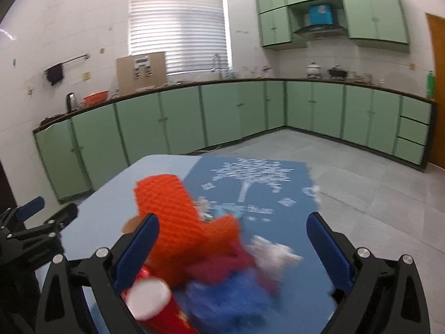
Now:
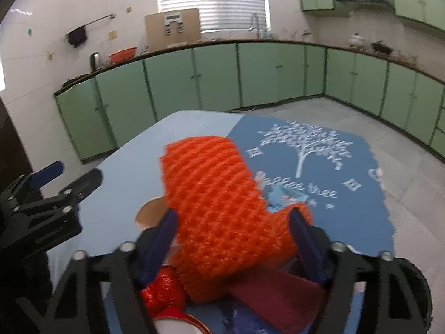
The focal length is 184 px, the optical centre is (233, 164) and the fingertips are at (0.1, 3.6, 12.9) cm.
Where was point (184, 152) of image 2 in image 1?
[148, 185]
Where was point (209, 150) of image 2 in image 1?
[162, 183]
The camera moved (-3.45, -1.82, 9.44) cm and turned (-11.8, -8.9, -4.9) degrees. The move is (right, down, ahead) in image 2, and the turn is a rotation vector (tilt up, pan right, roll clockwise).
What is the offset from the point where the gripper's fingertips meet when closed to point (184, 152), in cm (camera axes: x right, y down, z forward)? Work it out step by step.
Match in image 1: (148, 185)
Lens distortion: too large to triangulate
Estimated depth ≈ 14.2 cm
Right of the camera = (x - centre x) × depth / focal length = (184 - 233) × 14.2 / 184 = -3.8 cm
Down from the camera = (y - centre y) × depth / focal length = (152 - 164) × 14.2 / 184 = -0.9 cm
Offset = (right, down, depth) - fingertips = (-3.8, -0.9, 14.2) - (0.1, 3.6, 12.9) = (-3.9, -4.5, 1.3) cm
Between the fingers? no
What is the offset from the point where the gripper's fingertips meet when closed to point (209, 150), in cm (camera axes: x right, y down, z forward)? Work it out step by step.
Match in image 1: (162, 183)
Lens distortion: too large to triangulate
Estimated depth ≈ 14.6 cm
Right of the camera = (x - centre x) × depth / focal length = (209 - 233) × 14.6 / 184 = -1.9 cm
Down from the camera = (y - centre y) × depth / focal length = (150 - 164) × 14.6 / 184 = -1.1 cm
Offset = (right, down, depth) - fingertips = (-1.9, -1.1, 14.6) - (0.1, 3.6, 12.9) = (-2.0, -4.7, 1.7) cm
Between the fingers? no
